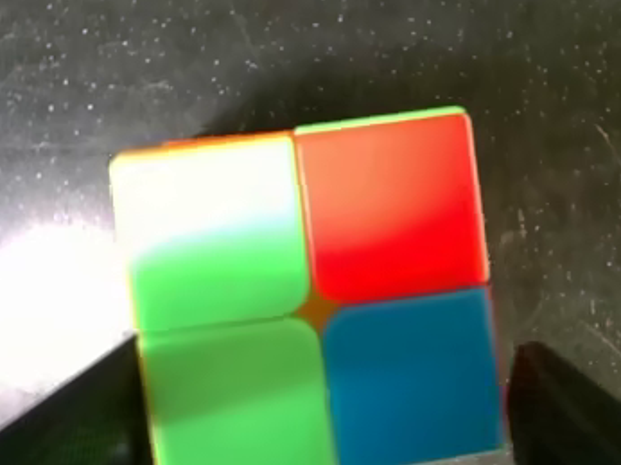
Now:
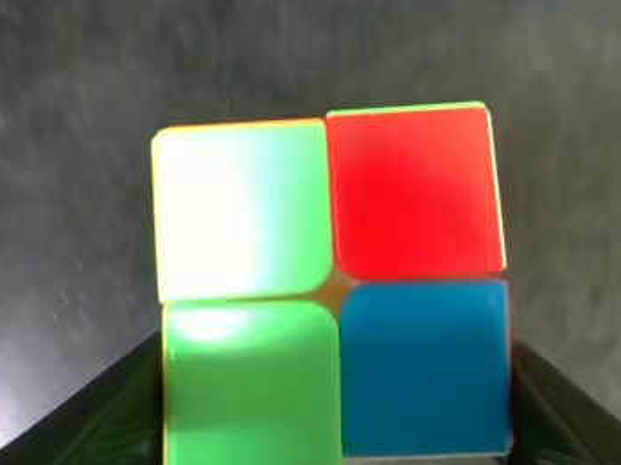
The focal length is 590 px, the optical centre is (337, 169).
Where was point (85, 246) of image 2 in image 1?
[91, 1]
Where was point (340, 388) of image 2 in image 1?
moved
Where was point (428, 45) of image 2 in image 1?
out of view
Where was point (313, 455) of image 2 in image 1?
moved
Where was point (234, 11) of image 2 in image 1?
out of view
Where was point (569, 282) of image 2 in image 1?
out of view
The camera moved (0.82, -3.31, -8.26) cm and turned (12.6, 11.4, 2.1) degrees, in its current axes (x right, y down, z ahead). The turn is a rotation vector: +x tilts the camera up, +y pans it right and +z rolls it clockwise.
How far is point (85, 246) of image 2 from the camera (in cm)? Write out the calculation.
In image 1: (91, 1)
Lens distortion: small
Without the rotation = (91, 1) rotated by (-12.6, -11.4, -2.1) degrees = (-53, 136)
Parallax in x = -53 − 85 = -138 px
Pixels from centre = -53 − 337 = -390 px
Depth = (focal length × move right − pixels from centre × move ahead) ÷ parallax = (590 × 0.82 − (-390) × (-8.26)) ÷ (-138) = (483.8 − 3221.4) ÷ (-138) = -2737.6 ÷ (-138) = 19.8 cm
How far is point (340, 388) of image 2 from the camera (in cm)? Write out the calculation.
In image 1: it moved, so can't triangulate
Depth ≈ 8.7 cm
